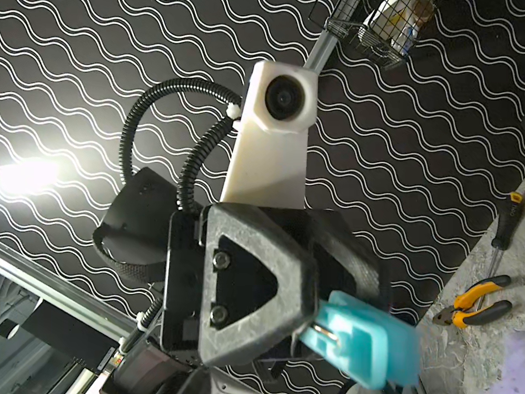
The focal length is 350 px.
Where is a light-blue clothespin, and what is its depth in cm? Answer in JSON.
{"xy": [362, 340], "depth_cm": 8.8}
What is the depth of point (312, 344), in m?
0.102
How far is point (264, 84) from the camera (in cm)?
17.4
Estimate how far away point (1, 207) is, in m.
0.679
